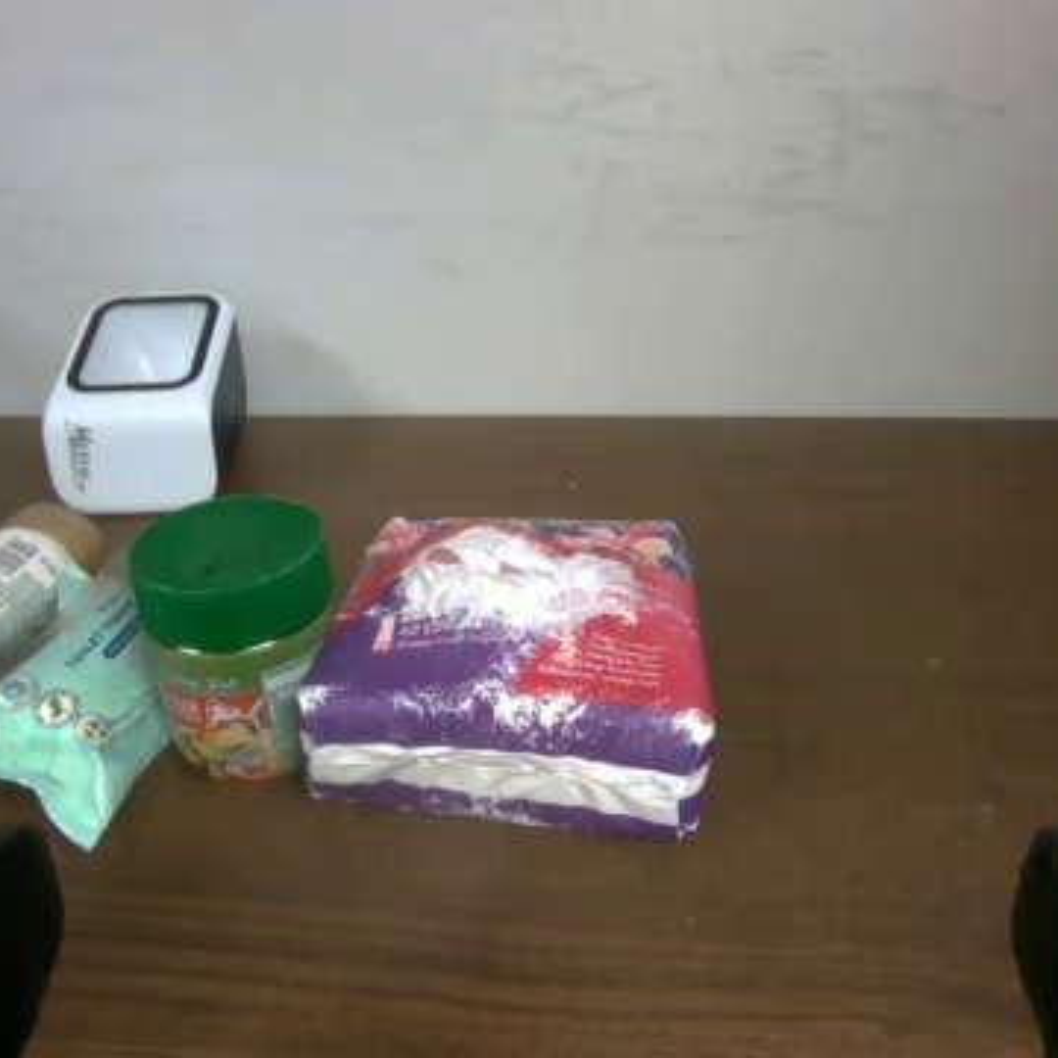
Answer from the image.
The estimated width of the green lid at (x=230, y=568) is 6 centimeters.
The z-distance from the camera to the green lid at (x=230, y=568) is 31 centimeters.
